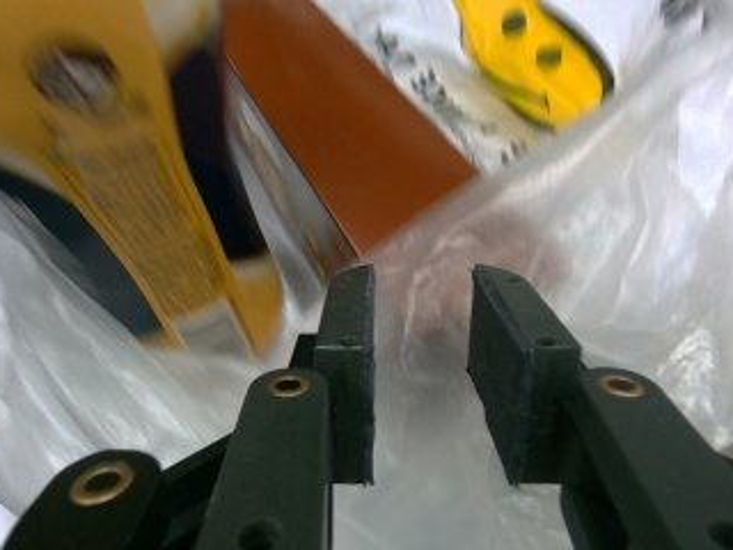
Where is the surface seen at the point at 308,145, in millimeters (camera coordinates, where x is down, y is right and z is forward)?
(-45, -20, 173)

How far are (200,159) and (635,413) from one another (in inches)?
3.56

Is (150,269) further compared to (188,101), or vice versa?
(150,269)

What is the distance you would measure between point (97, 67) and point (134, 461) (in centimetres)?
5.8

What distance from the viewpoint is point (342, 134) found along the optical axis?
17.5 centimetres

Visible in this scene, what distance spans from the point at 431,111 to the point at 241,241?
5.97 inches

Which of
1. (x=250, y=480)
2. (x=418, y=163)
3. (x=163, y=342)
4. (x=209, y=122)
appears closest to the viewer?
(x=250, y=480)

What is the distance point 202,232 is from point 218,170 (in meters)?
0.016

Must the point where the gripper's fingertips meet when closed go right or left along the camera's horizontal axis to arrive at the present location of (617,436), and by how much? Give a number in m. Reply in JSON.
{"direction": "right", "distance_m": 0.018}

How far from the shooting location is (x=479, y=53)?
0.852 ft

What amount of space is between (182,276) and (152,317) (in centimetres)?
1.6

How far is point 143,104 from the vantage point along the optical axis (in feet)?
0.280

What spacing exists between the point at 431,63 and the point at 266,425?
25.5 centimetres

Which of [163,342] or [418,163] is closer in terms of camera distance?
[163,342]

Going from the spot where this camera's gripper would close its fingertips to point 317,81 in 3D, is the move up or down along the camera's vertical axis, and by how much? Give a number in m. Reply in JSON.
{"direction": "up", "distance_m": 0.079}

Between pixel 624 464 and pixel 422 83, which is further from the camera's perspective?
pixel 422 83

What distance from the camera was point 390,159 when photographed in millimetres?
170

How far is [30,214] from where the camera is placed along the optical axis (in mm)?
99

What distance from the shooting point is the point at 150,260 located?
0.114 meters

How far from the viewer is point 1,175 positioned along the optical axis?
0.089 metres

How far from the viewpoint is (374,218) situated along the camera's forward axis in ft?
0.528

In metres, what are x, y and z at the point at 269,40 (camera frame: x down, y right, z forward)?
(-0.092, -0.038, 0.195)

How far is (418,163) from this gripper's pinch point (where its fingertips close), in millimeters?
73

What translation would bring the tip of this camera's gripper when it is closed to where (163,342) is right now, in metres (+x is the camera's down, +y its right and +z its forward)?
(0.012, -0.069, 0.028)

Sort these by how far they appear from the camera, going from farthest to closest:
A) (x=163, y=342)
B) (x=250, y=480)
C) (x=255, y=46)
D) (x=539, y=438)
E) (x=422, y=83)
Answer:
(x=422, y=83)
(x=255, y=46)
(x=163, y=342)
(x=539, y=438)
(x=250, y=480)

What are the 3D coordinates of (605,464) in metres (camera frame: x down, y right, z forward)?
(0.023, 0.029, 0.059)

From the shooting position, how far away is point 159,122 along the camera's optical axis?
0.296ft
